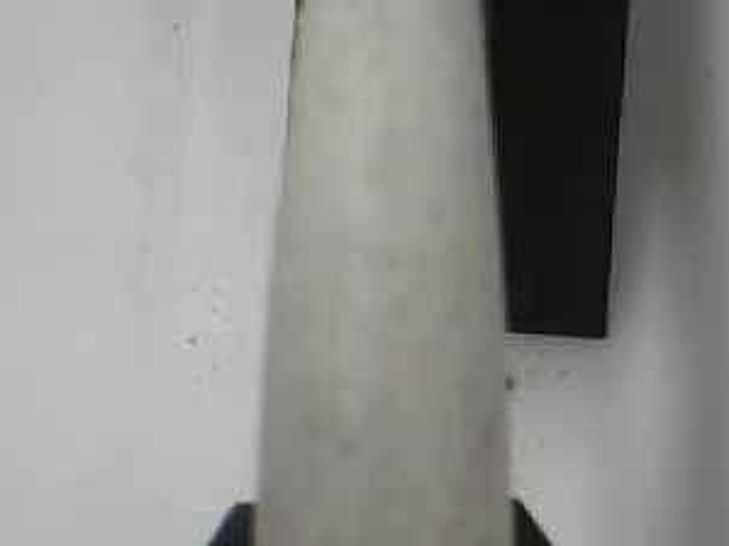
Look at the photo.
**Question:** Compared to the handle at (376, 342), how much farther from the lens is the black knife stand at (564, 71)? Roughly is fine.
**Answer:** That's about 20 cm.

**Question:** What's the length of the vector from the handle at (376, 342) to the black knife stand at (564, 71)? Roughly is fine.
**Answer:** Looks like 21 cm.

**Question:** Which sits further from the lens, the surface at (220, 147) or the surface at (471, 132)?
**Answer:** The surface at (220, 147) is further.

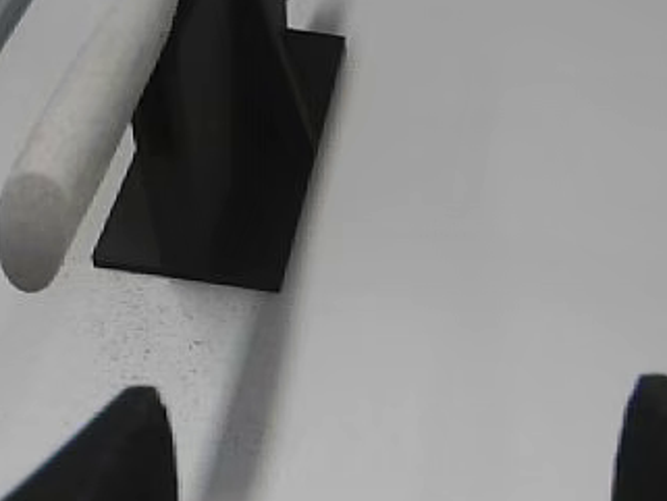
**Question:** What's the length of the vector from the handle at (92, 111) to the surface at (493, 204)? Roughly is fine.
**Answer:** Looks like 22 cm.

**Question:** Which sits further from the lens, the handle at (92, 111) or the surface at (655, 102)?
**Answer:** The surface at (655, 102) is further.

